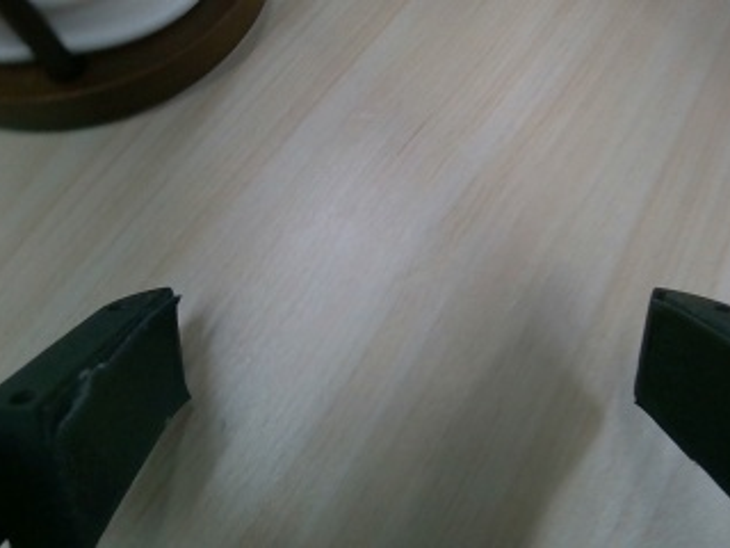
The camera is separated from point (x=626, y=357) by 11.1 cm.
The range from the camera to point (x=67, y=211) is 11.2 cm.
Point (x=190, y=428) is at a depth of 9.9 cm.
Point (x=199, y=71) has a depth from the camera of 12.2 cm.
The distance from point (x=626, y=357) to point (x=169, y=179) is 11.3 cm.
The real-world distance between point (x=199, y=71) and point (x=190, y=428) is approximately 8.5 cm.
